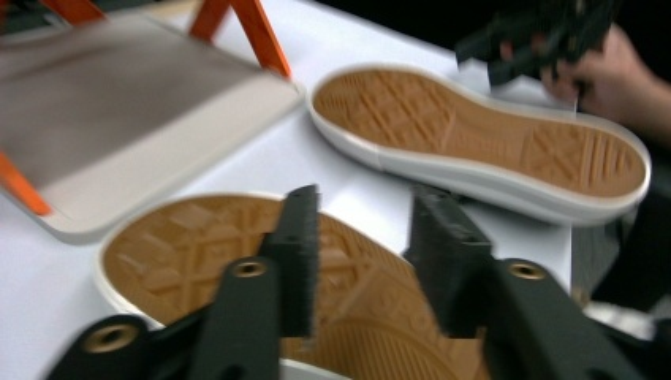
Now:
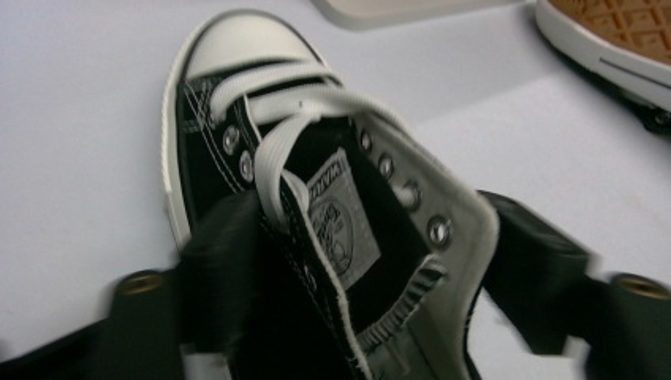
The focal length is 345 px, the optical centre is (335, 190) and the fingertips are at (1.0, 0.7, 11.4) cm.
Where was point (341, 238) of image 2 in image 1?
out of view
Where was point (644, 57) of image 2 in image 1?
[411, 153]
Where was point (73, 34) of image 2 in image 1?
out of view
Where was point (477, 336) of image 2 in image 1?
out of view
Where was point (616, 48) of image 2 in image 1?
[385, 151]
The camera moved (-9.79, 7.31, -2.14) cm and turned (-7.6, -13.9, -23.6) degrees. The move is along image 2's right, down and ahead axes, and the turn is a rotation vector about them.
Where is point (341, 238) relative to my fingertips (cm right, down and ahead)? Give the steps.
Match in image 1: out of view, so can't triangulate
Depth by eye ≈ 9.5 cm
Right of the camera = (x − centre x) × depth ÷ focal length = (341 − 335) × 9.5 ÷ 345 = 0.2 cm
Down from the camera = (y − centre y) × depth ÷ focal length = (238 − 190) × 9.5 ÷ 345 = 1.3 cm
Offset = (right, down, depth) − fingertips = (0.2, 1.3, 9.5) − (1.0, 0.7, 11.4) = (-0.8, 0.6, -1.9) cm
Would the fingertips close on that exact spot? yes
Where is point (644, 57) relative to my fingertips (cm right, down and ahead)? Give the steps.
Match in image 1: (411, 153)
Lens distortion: small
Corrected for the turn = (411, 153) rotated by (7.6, 13.9, 23.6) degrees = (525, 157)
Parallax in x = 525 − 644 = -119 px
Pixels from centre = 525 − 335 = 190 px
Depth = (focal length × move right − pixels from centre × move ahead) ÷ parallax = (345 × (-9.79) − 190 × (-2.14)) ÷ (-119) = (-3377.55 − (-406.6)) ÷ (-119) = -2970.95 ÷ (-119) = 25.0 cm
Right of the camera ≈ 22.6 cm
Down from the camera ≈ -9.7 cm
Offset = (right, down, depth) − fingertips = (22.6, -9.7, 25.0) − (1.0, 0.7, 11.4) = (21.6, -10.4, 13.6) cm
Would the fingertips close on that exact spot? no
